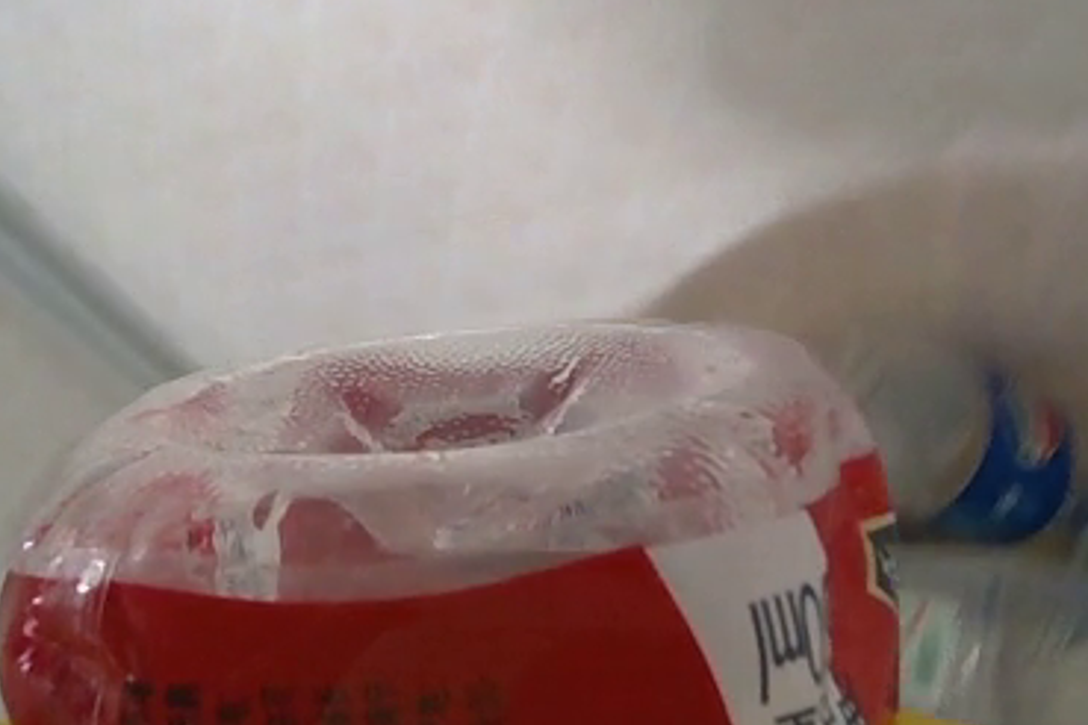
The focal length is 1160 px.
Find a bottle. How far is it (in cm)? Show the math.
Pixel: (977, 455)
Edges: (920, 339), (1016, 538)
Size in the image = sqrt((1016 - 920)^2 + (538 - 339)^2) = 221 px
True size ≈ 7.3 cm
Depth = focal length * true size / size in the image = 1160 * 7.3 / 221 = 38.3 cm
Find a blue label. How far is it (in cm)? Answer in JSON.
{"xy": [1012, 499], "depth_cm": 37.2}
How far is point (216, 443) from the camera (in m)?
0.075
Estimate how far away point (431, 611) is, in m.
0.057
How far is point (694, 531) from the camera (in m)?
0.062
